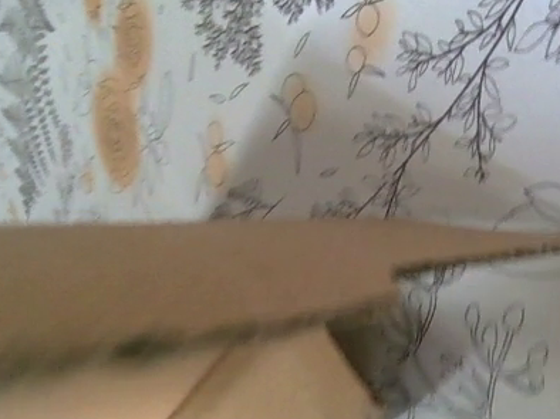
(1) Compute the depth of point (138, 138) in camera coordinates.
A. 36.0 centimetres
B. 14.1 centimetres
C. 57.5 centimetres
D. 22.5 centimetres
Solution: D
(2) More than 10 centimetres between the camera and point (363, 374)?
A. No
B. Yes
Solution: B
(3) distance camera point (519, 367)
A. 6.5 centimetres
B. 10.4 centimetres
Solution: B
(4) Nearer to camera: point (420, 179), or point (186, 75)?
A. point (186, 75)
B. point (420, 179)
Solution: B
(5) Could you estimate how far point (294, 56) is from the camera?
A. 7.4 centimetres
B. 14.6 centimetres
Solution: B
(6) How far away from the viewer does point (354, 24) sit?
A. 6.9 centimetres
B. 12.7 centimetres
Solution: B
